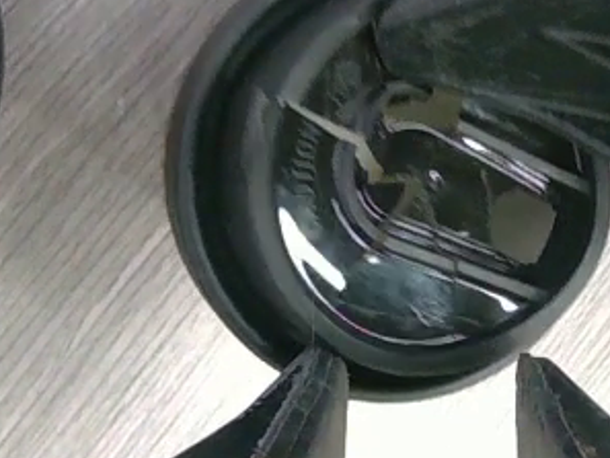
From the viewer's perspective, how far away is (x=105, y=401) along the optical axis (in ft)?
0.781

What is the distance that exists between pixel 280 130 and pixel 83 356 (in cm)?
12.2

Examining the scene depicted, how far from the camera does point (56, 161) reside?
22.5cm

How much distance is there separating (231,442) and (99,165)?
0.142 metres

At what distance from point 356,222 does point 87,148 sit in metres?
0.107

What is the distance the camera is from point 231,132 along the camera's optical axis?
0.143 meters

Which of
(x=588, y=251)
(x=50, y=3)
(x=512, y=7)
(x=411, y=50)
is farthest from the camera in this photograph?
(x=50, y=3)

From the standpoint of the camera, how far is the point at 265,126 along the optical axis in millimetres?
139

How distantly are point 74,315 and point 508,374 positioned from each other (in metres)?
0.145

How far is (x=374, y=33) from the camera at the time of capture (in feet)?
0.461

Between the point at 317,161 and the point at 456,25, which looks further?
the point at 317,161

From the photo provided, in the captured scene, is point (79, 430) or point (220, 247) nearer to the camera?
point (220, 247)

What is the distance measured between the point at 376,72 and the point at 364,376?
0.056 meters

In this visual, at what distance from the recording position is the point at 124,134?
0.229m

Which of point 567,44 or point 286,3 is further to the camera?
point 286,3

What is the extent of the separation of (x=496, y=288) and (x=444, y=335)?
1.4 centimetres

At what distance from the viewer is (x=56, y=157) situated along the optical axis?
0.225 metres

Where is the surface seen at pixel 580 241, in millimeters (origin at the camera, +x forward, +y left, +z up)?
(155, -55, -2)

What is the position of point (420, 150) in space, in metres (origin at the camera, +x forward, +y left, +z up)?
(0.148, -0.021, 0.014)

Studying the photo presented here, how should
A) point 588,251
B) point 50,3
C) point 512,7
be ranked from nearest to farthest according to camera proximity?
point 512,7, point 588,251, point 50,3

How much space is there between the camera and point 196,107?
0.144 meters

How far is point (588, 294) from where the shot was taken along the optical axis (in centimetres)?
28.6

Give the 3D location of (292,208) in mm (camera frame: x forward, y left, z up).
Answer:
(142, 2, 3)
